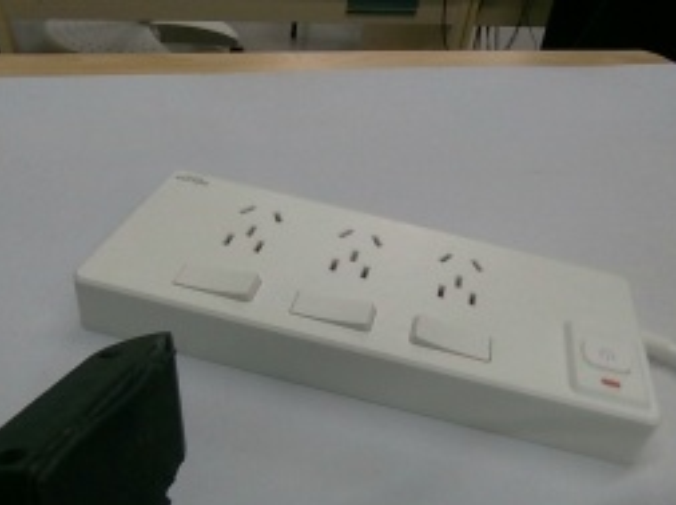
Question: I need the length of the power strip @ (383, 300). [inches]
Answer: 8.2 inches.

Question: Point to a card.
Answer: Not in this picture.

